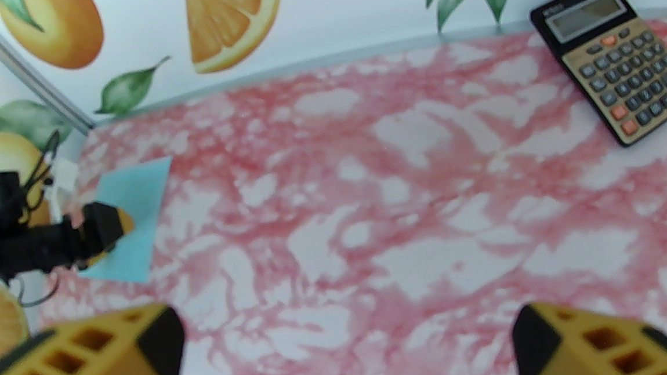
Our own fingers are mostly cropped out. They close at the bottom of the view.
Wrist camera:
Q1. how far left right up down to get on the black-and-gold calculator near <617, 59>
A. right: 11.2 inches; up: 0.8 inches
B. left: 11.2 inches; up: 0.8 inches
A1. A. right: 11.2 inches; up: 0.8 inches

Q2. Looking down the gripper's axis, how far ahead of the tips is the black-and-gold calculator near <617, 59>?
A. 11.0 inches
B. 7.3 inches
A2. A. 11.0 inches

